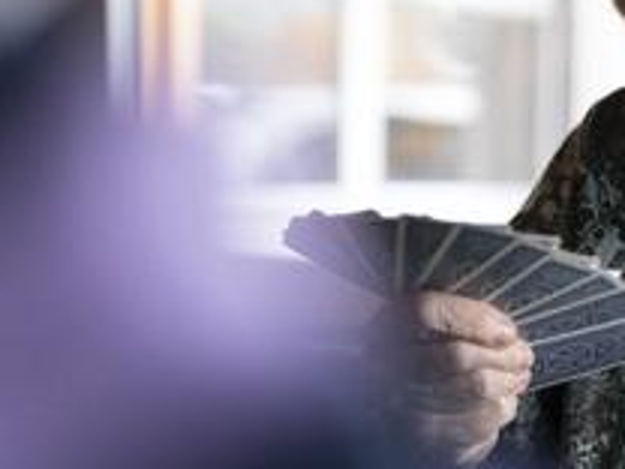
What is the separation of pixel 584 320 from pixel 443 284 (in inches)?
4.4

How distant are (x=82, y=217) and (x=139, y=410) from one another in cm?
6

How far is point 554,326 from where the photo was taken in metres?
1.83

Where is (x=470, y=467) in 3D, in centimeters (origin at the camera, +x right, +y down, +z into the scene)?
(12, 18, 198)

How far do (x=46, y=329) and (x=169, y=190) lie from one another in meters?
0.07

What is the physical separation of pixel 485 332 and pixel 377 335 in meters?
0.08

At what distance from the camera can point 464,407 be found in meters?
1.84

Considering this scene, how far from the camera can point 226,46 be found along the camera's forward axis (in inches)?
143

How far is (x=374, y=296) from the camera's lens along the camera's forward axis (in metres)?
1.80

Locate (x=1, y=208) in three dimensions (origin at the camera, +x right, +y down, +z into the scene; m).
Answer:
(-0.09, -0.01, 0.71)

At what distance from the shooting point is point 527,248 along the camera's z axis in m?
1.70

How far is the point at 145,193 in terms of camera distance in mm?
760

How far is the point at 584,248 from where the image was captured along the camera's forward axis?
7.16 ft

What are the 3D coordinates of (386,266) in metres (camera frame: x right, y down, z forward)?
(0.05, 0.02, 1.76)

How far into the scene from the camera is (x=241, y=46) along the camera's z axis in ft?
11.9

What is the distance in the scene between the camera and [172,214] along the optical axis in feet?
2.55
